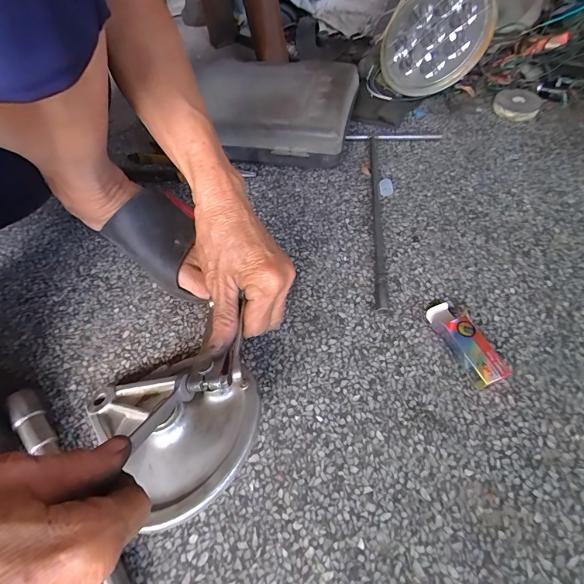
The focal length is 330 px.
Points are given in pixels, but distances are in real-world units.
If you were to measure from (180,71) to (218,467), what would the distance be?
0.976ft

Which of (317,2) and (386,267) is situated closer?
(386,267)

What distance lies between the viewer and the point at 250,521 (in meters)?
0.257

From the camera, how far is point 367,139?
49.1 centimetres

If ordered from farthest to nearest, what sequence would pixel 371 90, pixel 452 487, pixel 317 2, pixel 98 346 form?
pixel 317 2 → pixel 371 90 → pixel 98 346 → pixel 452 487

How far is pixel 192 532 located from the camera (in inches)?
10.01

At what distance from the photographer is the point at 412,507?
0.845ft

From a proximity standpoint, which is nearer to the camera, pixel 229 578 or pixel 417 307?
pixel 229 578

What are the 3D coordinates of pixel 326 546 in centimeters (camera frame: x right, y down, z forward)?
(2.5, 19.0, 24.7)

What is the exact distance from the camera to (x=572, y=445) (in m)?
0.277

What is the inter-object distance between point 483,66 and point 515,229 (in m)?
0.365

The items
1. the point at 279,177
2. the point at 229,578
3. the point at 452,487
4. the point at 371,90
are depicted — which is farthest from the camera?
the point at 371,90

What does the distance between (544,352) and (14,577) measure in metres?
0.393

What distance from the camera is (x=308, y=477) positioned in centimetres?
27.0

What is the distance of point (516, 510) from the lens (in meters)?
0.255

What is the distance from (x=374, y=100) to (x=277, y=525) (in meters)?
0.572

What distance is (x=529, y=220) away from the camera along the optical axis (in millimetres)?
404

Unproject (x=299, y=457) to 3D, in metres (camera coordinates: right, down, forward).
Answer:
(0.006, 0.139, 0.277)

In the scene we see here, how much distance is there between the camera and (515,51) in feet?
1.880

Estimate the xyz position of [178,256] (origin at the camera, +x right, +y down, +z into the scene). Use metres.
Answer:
(-0.116, -0.036, 0.339)

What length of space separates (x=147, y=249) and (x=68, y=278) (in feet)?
0.441

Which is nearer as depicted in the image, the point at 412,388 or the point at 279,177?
the point at 412,388

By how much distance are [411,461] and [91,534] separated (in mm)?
237
